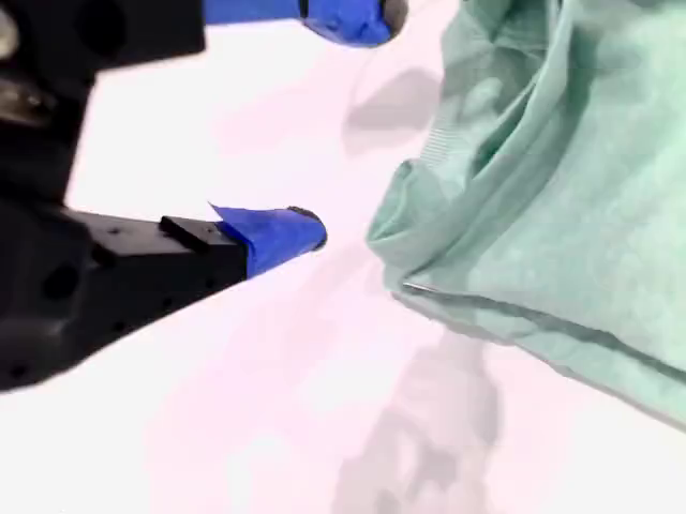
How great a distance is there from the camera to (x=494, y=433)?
147 mm
